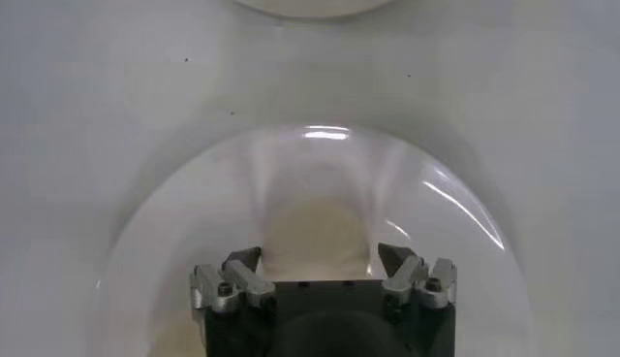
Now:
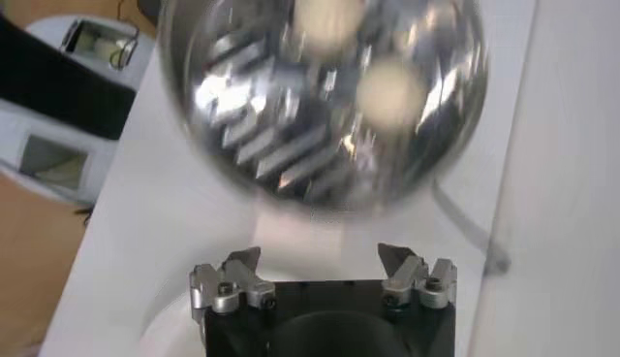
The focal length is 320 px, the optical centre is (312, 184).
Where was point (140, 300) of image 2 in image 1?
[96, 226]
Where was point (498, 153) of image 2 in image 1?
out of view
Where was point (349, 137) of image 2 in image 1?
out of view
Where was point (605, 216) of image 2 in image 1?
out of view
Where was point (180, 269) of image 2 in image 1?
[151, 161]
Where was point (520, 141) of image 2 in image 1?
out of view
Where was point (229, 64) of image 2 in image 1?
out of view
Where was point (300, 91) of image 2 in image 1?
out of view
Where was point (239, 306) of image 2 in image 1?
on the gripper
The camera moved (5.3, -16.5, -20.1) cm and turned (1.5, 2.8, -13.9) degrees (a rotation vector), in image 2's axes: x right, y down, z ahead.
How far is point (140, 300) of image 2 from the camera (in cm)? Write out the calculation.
In image 1: (96, 226)
Lens distortion: small
Corrected for the turn = (96, 226) rotated by (-1.5, -2.8, 13.9) degrees = (67, 179)
Disparity in y = 179 − 300 = -121 px
Pixels from centre = 179 − 184 = -5 px
Depth = (focal length × move down − pixels from centre × move ahead) ÷ disparity = (320 × (-16.5) − (-5) × (-20.1)) ÷ (-121) = (-5280 − 100.5) ÷ (-121) = -5380.5 ÷ (-121) = 44.5 cm
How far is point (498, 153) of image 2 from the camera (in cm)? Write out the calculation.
In image 1: out of view, so can't triangulate
Depth ≈ 53.4 cm
